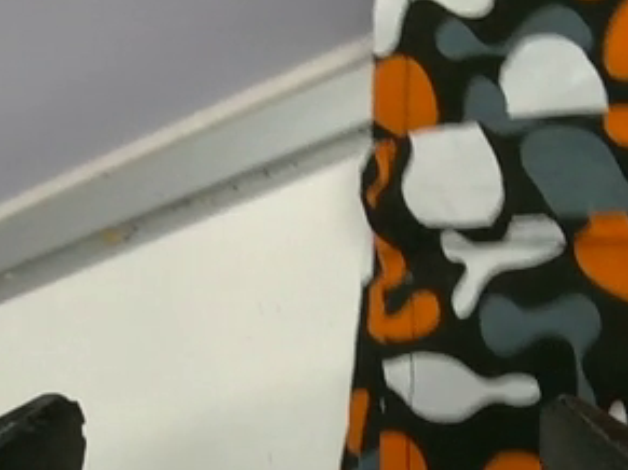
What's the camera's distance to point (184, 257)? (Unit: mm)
300 mm
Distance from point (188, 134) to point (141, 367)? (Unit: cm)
8.6 cm
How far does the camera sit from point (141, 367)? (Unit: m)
0.301 m
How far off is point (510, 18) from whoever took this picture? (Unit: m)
0.252 m
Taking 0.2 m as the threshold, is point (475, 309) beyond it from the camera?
yes
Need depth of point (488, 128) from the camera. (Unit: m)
0.252 m
